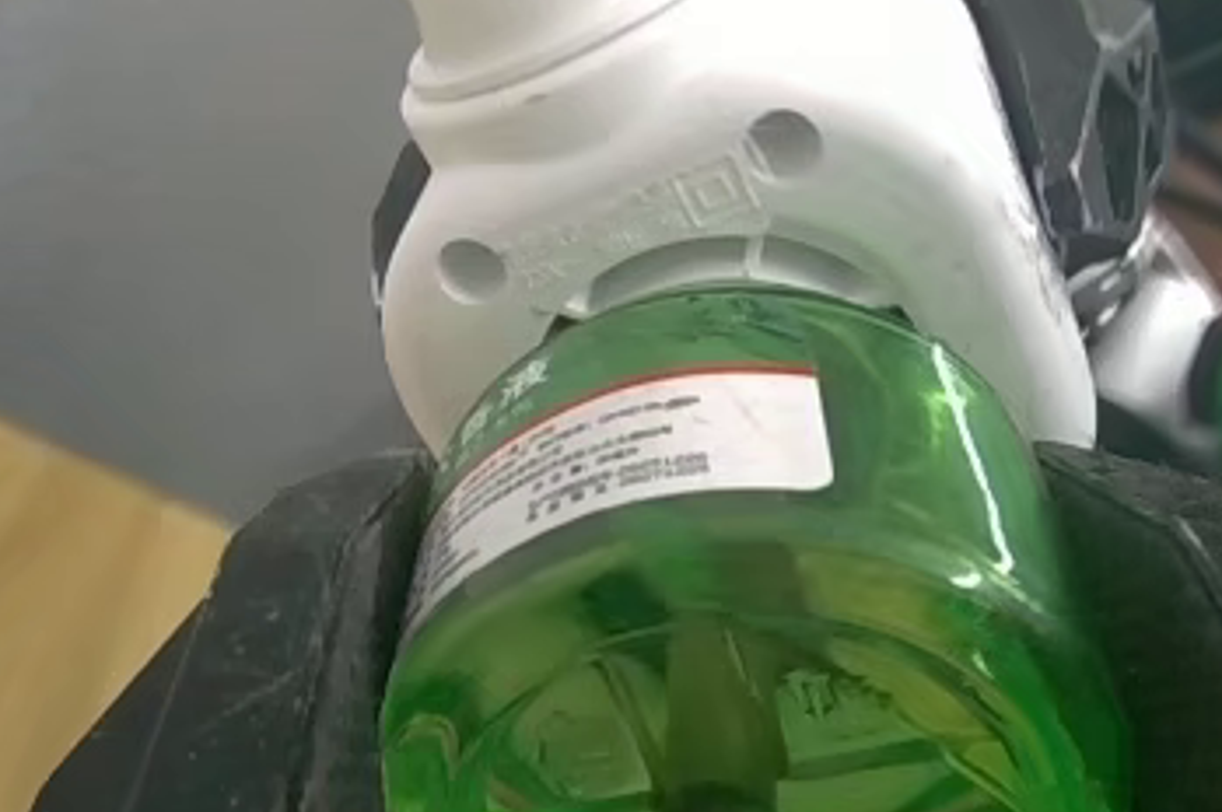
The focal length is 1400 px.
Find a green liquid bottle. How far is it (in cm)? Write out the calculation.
Position in the image: (754, 729)
Endpoints: (397, 663), (1094, 663)
Size in pixels = 1094 - 397 = 697 px
Physical size ≈ 3.8 cm
Distance from the camera = focal length · physical size / size in pixels = 1400 · 3.8 / 697 = 7.6 cm
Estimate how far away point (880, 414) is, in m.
0.081
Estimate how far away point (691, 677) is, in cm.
7.6
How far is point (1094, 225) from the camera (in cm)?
14.1
